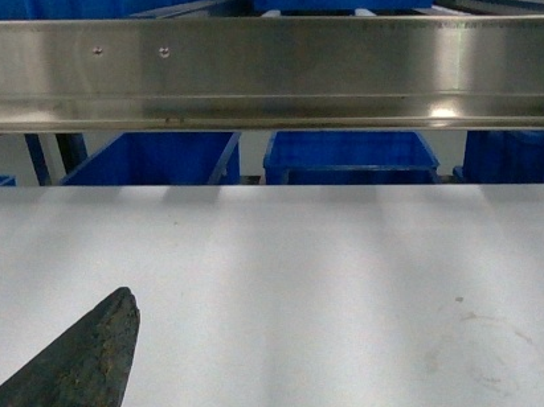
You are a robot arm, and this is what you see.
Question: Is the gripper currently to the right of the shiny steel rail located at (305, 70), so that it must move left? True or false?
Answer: true

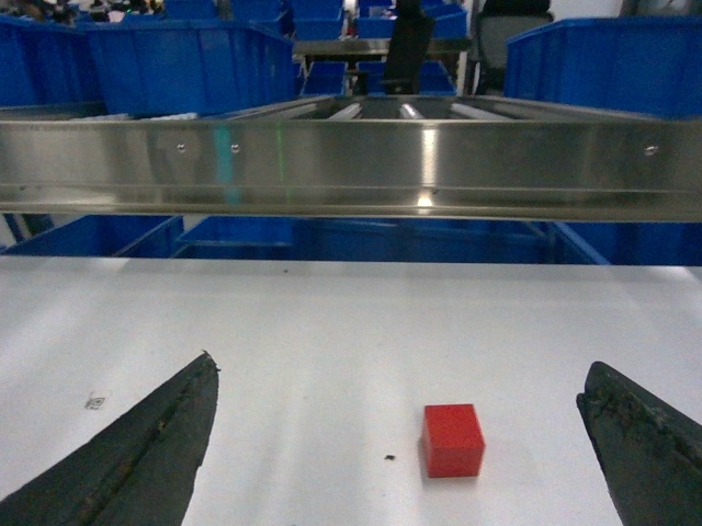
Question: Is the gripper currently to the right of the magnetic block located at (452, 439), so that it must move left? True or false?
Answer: false

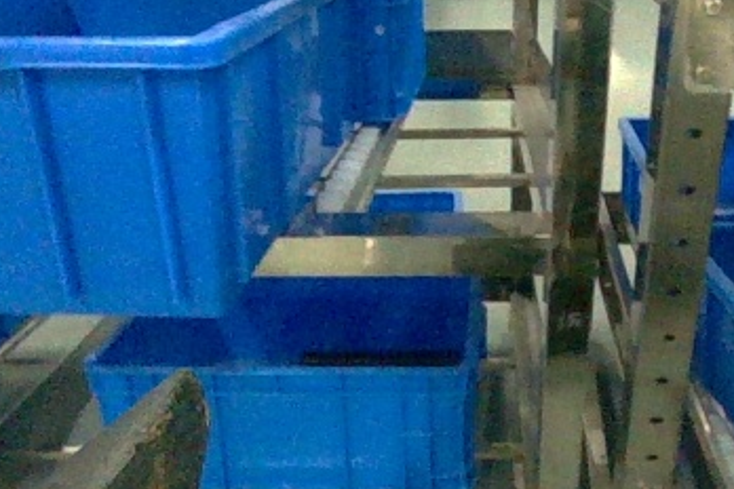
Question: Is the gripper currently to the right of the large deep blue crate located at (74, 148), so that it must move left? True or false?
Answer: true

